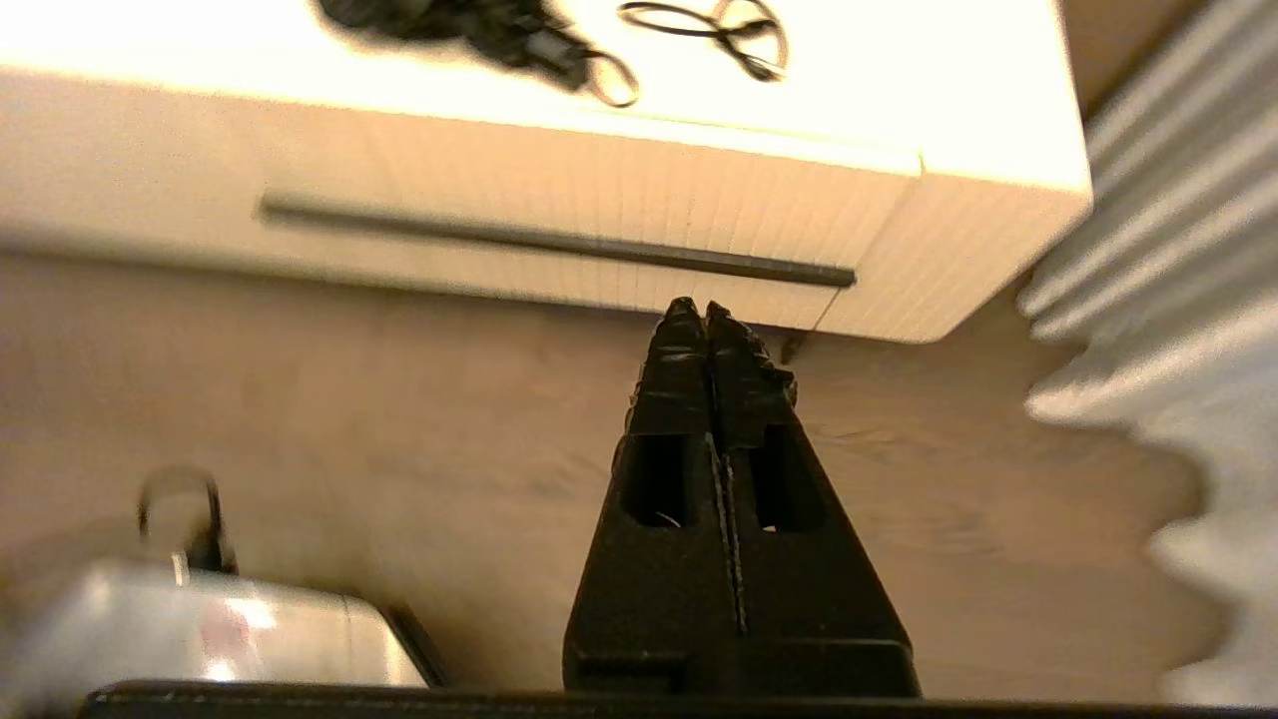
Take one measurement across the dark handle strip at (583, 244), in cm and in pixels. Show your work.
True span ≈ 58.1 cm
Opposite edges: (260, 206), (855, 276)
Span in pixels = sqrt((855 - 260)^2 + (276 - 206)^2) = 599 px
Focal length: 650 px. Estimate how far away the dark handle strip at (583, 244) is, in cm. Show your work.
Distance = focal length * true span / span in pixels = 650 * 58.1 / 599 = 63.0 cm
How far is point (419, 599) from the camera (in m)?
0.76
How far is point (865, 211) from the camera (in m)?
0.55
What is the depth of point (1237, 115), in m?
0.64
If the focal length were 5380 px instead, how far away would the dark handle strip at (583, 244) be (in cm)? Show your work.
Distance = focal length * true span / span in pixels = 5380 * 58.1 / 599 = 521.8 cm
